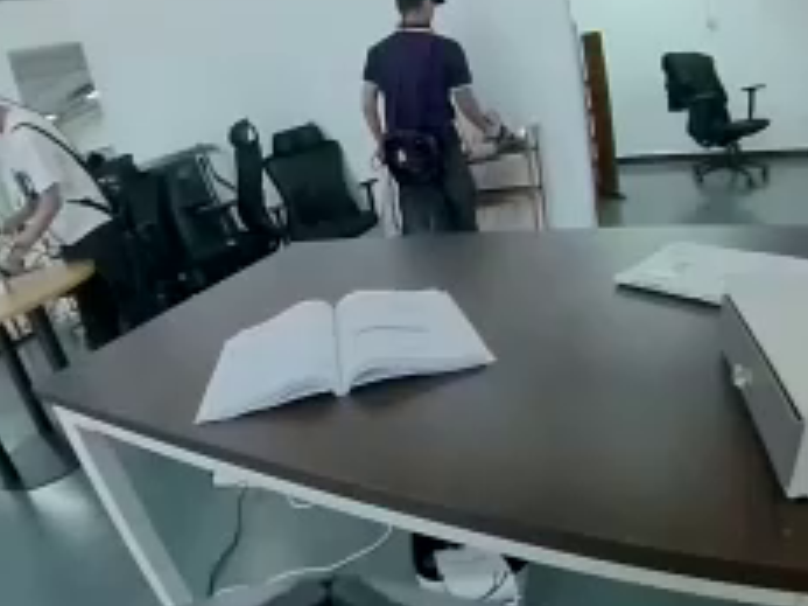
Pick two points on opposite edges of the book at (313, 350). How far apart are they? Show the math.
Actual size: about 36.9 cm
Edges: (215, 370), (466, 320)
Size in the image = sqrt((466 - 215)^2 + (370 - 320)^2) = 256 px
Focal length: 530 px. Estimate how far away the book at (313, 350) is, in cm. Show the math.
Distance = focal length * actual size / size in the image = 530 * 36.9 / 256 = 76.4 cm
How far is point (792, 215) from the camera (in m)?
2.90
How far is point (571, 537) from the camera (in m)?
0.37
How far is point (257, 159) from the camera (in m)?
3.23
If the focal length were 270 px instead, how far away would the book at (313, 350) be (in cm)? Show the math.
Distance = focal length * actual size / size in the image = 270 * 36.9 / 256 = 38.9 cm
